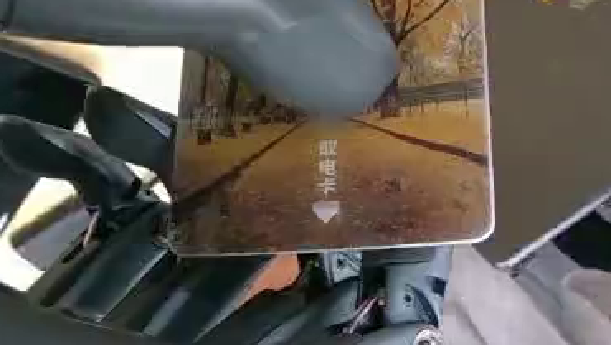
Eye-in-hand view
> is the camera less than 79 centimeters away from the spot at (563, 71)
yes
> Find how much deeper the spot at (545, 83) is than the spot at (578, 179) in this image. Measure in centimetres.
5.4 centimeters
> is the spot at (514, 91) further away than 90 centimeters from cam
no
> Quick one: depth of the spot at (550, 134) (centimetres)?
35.2 centimeters
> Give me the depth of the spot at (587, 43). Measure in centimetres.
39.1 centimeters
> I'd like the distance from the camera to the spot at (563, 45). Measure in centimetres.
39.6 centimeters
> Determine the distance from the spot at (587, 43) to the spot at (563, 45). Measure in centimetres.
1.3 centimeters
